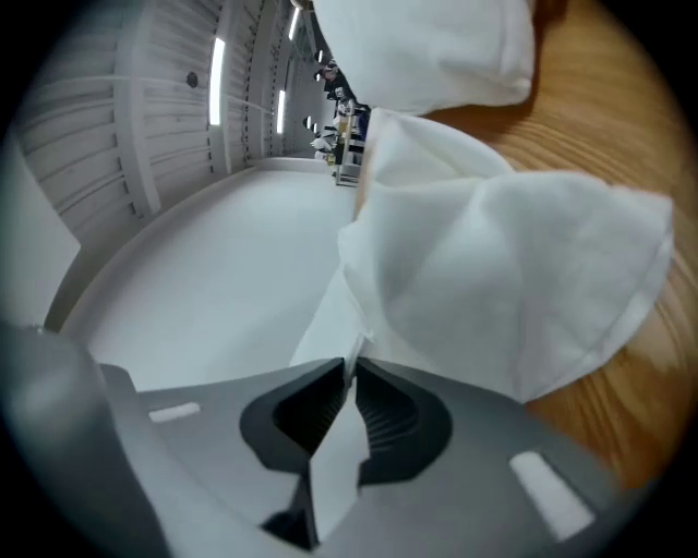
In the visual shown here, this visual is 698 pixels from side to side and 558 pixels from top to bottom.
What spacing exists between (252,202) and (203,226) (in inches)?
28.73

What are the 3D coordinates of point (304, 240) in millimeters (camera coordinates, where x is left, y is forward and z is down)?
(377, 1344, -327)

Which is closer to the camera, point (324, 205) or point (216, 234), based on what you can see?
point (216, 234)

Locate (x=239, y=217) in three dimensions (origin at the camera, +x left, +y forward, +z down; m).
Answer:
(1.163, 1.490, -0.651)

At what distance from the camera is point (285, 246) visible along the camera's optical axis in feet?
4.061

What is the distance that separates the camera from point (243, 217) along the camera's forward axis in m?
1.499

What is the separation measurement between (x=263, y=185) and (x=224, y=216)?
1.252 m

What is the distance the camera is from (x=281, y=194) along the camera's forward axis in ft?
6.917

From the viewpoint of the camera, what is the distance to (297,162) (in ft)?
11.251

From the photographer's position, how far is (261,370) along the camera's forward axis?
58.8cm

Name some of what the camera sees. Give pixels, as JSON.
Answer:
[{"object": "cloth", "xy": [513, 273]}]

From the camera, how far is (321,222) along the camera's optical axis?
1.617 m

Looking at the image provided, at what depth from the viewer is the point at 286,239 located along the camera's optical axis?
1311mm

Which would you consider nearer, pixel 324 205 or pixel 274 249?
pixel 274 249

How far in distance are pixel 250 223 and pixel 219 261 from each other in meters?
0.576

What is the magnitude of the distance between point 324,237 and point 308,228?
0.214 meters

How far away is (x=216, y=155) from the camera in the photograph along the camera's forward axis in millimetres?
2004
